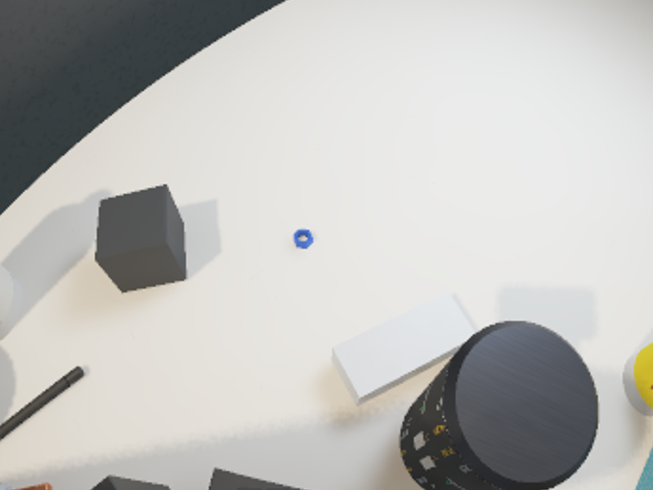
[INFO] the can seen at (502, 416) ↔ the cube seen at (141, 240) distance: 0.229 meters
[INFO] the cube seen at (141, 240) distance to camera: 0.270 meters
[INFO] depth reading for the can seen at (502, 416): 0.157 meters
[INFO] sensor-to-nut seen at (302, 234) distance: 0.330 meters
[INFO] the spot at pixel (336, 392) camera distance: 0.269 meters
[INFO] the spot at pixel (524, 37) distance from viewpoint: 0.513 meters
